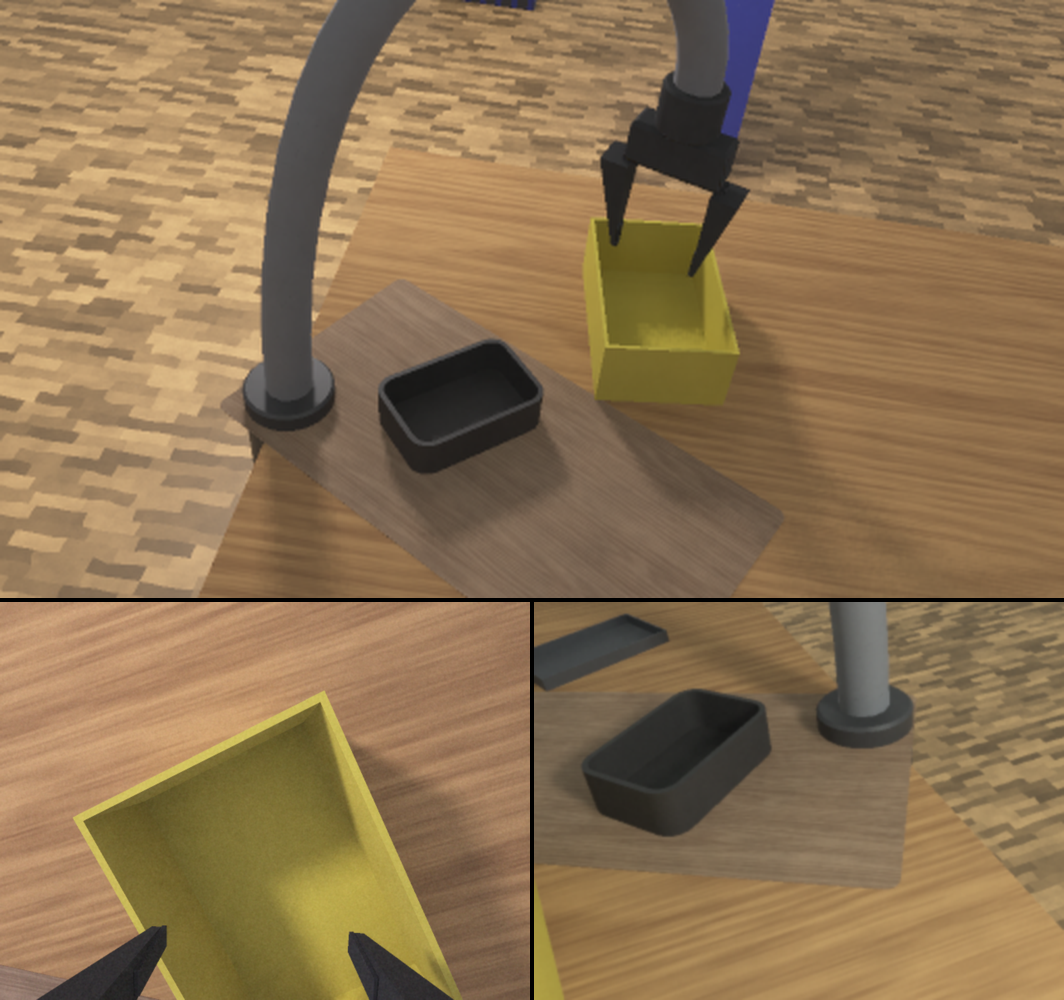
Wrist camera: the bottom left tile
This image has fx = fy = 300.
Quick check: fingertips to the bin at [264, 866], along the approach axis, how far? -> Around 0.09 metres.
